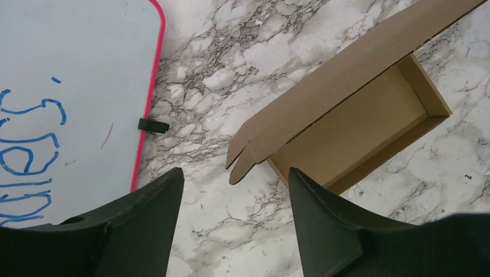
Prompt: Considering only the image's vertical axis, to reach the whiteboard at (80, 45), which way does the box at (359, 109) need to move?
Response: Up

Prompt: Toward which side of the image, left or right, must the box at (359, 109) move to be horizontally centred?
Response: Left

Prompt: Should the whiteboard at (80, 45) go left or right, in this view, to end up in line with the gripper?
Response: Right

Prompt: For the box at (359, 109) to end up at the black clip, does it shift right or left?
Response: Left

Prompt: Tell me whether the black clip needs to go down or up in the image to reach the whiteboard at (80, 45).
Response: Up

